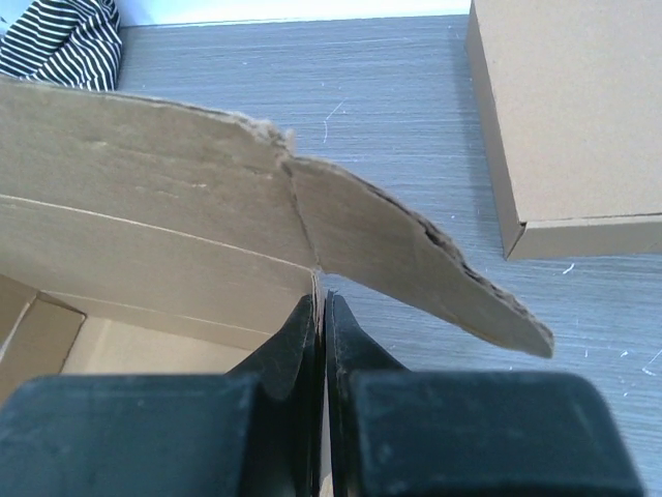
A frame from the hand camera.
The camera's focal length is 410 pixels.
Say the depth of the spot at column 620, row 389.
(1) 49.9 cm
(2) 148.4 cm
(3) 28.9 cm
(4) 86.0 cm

(3)

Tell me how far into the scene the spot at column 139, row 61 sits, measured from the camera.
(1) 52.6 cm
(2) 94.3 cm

(1)

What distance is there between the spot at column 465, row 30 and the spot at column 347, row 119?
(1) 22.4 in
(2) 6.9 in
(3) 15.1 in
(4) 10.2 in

(2)

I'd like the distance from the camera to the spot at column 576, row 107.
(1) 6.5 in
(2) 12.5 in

(2)

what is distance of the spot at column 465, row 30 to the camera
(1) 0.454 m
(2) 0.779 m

(1)

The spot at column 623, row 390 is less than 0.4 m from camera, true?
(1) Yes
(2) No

(1)

